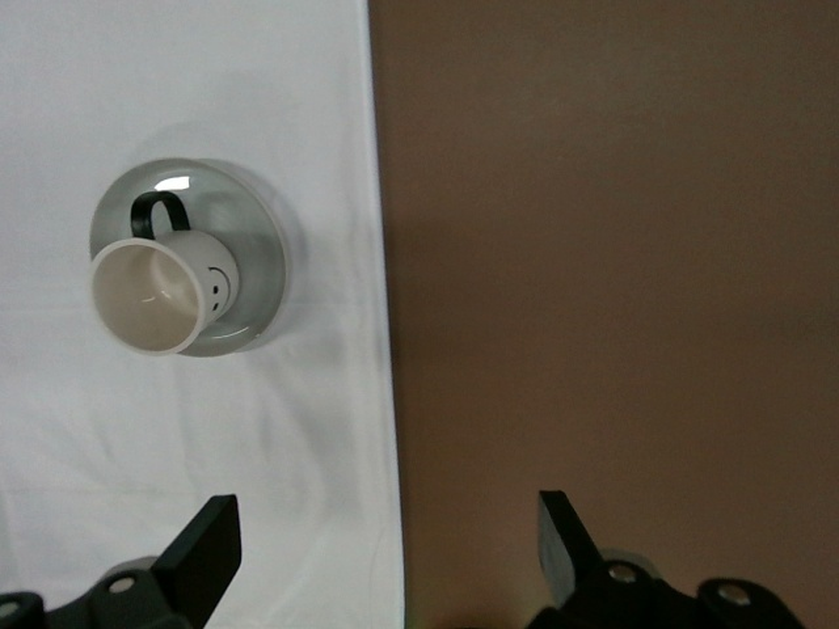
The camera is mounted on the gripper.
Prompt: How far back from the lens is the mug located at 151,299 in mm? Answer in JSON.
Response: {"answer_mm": 479}

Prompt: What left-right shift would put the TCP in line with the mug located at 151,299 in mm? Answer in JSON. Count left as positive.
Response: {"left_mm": 244}

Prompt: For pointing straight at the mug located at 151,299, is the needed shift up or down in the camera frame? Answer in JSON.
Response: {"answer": "up"}

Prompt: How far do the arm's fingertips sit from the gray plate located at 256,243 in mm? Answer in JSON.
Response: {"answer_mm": 352}

